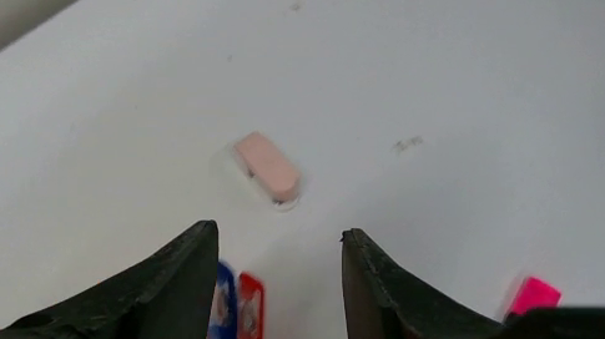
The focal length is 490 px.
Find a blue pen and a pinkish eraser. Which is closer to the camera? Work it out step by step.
Blue pen: at (223, 320), depth ≈ 24.9 cm
Pinkish eraser: at (265, 163), depth ≈ 36.5 cm
Depths: 24.9 < 36.5
Closer to the camera: blue pen
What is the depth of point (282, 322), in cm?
35.8
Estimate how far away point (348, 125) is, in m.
0.416
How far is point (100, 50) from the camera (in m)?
0.437
